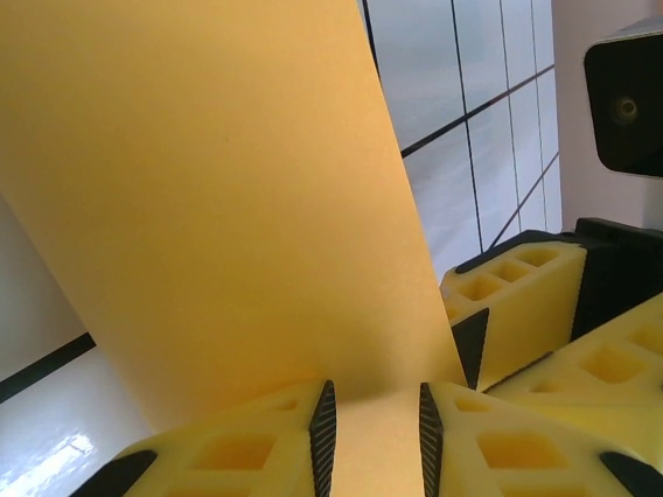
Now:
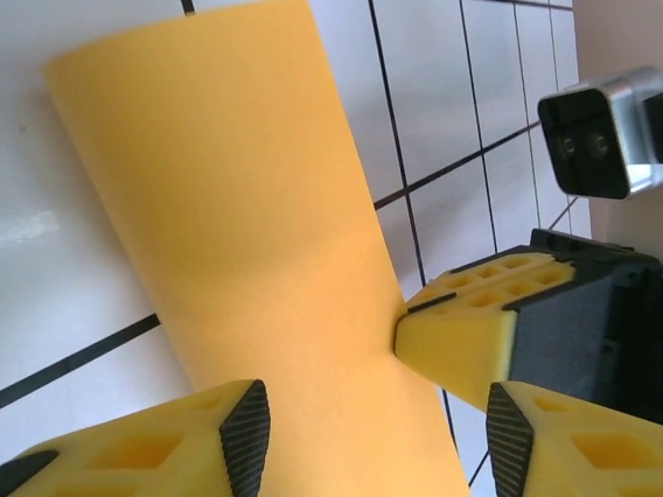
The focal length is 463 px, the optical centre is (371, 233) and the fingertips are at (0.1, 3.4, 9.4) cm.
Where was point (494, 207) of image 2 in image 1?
[476, 177]
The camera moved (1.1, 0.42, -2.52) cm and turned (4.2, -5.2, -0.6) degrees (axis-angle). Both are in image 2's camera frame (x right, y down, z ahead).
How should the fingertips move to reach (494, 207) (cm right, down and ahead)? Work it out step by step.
In image 1: (476, 177)
Lens distortion: small
Without the rotation = (476, 177) rotated by (-4.2, 5.2, 0.6) degrees = (521, 212)
Parallax in x = 521 - 494 = 27 px
Pixels from centre = 521 - 371 = 150 px
Depth = (focal length * move right - pixels from centre * move ahead) / parallax = (463 * 1.1 - 150 * (-2.52)) / 27 = (509.3 - (-378)) / 27 = 887.3 / 27 = 32.9 cm
Right of the camera = (x - centre x) * depth / focal length = (494 - 371) * 32.9 / 463 = 8.7 cm
Down from the camera = (y - centre y) * depth / focal length = (207 - 233) * 32.9 / 463 = -1.8 cm
Offset = (right, down, depth) - fingertips = (8.7, -1.8, 32.9) - (0.1, 3.4, 9.4) = (8.6, -5.2, 23.5) cm
Between the fingers? no
